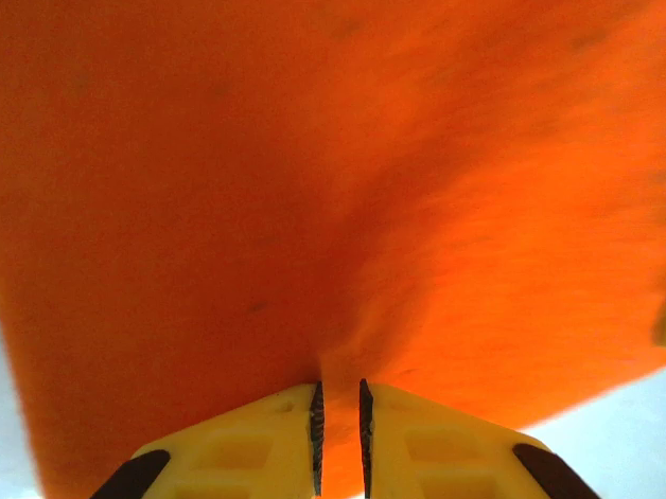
### Could you work out the distance between the surface at <253, 273> and the orange t-shirt @ <314, 186>?
2.2 cm

### Could you work out the distance between the surface at <562, 172> and the surface at <266, 206>?
7.5 cm

### Could you work out the distance between the surface at <581, 373> and the surface at <325, 390>?
9.1 cm

### Could you work out the distance between the surface at <293, 299> and the surface at <169, 338>?
2.7 cm

### The surface at <266, 206> vs the surface at <562, 172>: is the first one farther from the camera? Return a boolean.
false

